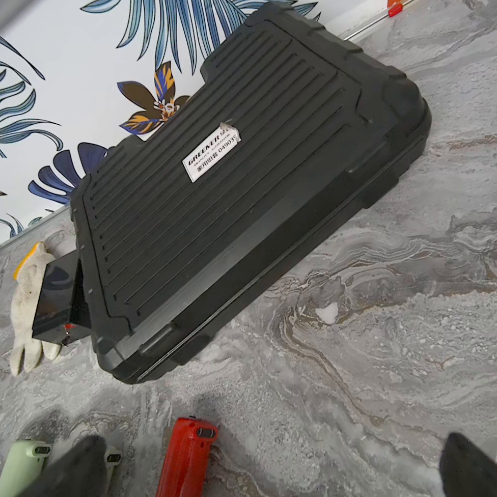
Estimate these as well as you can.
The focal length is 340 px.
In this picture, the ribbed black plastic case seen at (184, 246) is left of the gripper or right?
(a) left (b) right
(a) left
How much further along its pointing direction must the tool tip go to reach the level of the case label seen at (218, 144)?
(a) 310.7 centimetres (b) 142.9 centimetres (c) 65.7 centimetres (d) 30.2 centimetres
(d) 30.2 centimetres
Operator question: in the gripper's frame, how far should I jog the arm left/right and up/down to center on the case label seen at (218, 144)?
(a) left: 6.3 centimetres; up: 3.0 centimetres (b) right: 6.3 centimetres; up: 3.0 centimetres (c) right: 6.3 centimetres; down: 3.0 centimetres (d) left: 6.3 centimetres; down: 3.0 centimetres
(a) left: 6.3 centimetres; up: 3.0 centimetres
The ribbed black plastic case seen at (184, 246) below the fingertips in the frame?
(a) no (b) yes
(a) no
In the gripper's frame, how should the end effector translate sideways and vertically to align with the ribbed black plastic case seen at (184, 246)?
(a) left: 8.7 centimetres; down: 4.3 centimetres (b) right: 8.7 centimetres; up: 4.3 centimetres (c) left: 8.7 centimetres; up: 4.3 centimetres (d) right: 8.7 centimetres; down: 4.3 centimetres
(a) left: 8.7 centimetres; down: 4.3 centimetres
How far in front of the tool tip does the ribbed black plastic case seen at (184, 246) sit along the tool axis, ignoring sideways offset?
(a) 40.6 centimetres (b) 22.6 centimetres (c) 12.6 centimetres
(b) 22.6 centimetres
